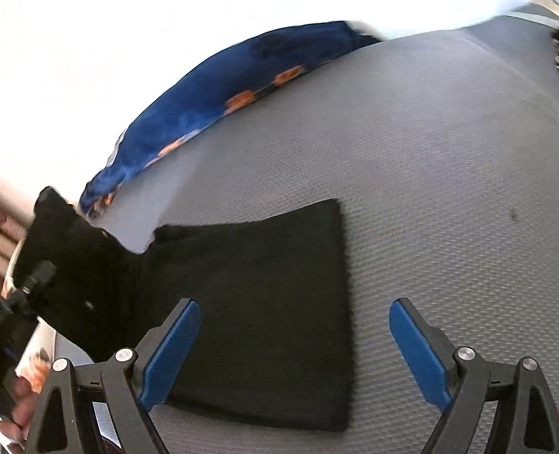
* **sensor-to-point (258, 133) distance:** 393 millimetres
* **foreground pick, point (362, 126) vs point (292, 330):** point (292, 330)
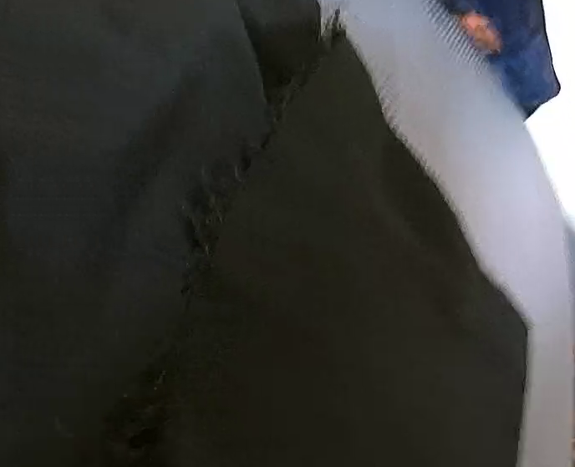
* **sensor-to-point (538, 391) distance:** 454 millimetres
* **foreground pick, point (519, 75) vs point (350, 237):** point (350, 237)
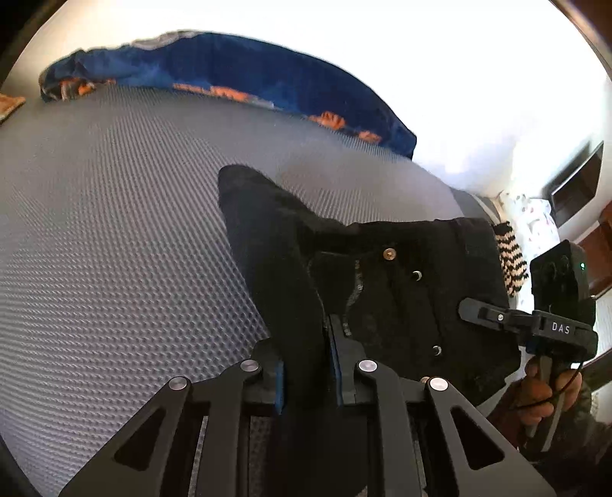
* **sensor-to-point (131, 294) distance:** 135 millimetres
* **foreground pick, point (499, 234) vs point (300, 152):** point (300, 152)
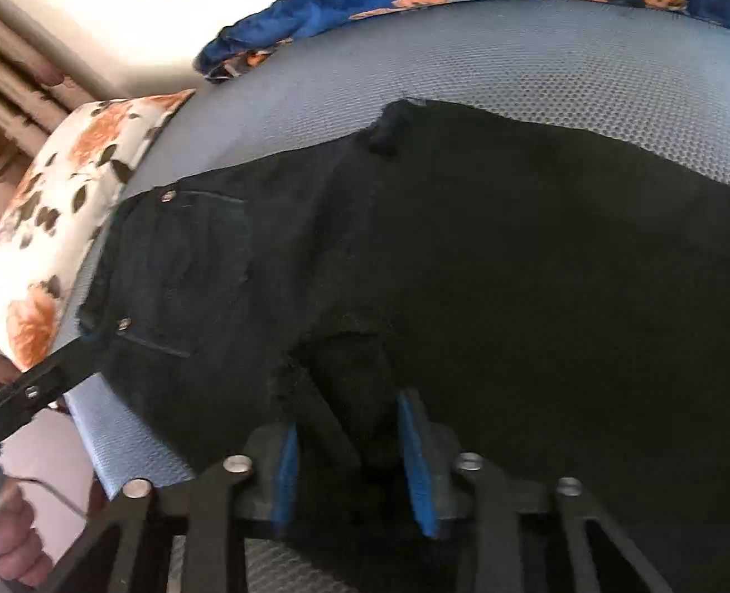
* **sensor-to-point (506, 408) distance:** 115 millimetres
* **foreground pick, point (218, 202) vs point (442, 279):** point (442, 279)
